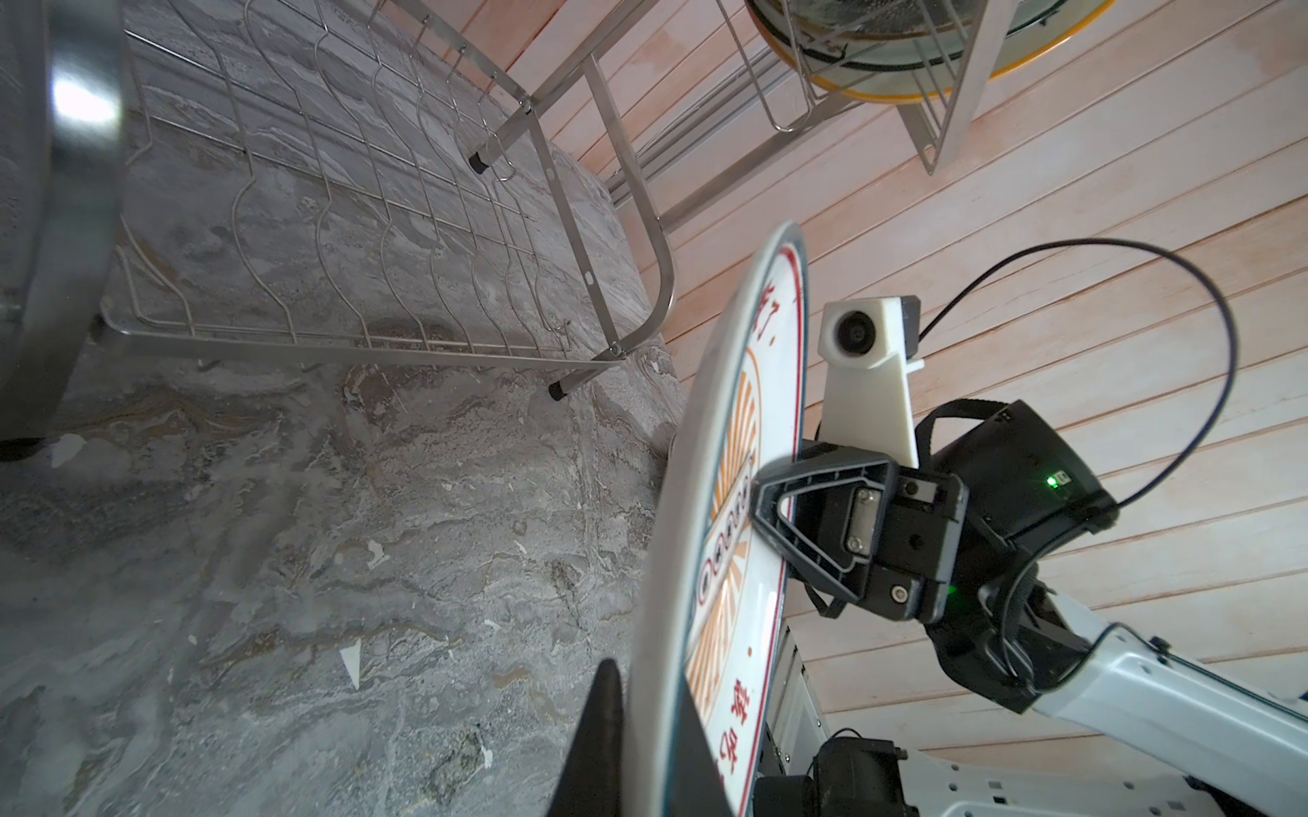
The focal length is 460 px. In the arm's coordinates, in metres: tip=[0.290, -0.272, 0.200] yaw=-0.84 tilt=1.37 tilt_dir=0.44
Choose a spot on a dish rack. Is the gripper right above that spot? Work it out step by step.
Dish rack: at (293, 199)
Spot straight below the gripper: (258, 768)
Offset right in the image ≈ -0.114 m, ignoring height (the point only appears right of the landing spot because of the viewpoint)
Offset up in the image ≈ 0.246 m
Image right, in the arm's axes = (cos(yaw), sin(yaw)) = (cos(-0.84), sin(-0.84)) = (0.667, -0.745)
Image up, in the arm's axes = (-sin(yaw), cos(yaw)) = (0.745, 0.667)
Move = offset right × image right + offset up × image up = -0.114 × (0.667, -0.745) + 0.246 × (0.745, 0.667) = (0.107, 0.249) m
Target = tip + move = (0.290, -0.272) + (0.107, 0.249) = (0.397, -0.023) m
Length of the move = √(0.107² + 0.249²) = 0.271 m
Lined up (within 0.02 m)? 0.271 ≥ 0.02, so no
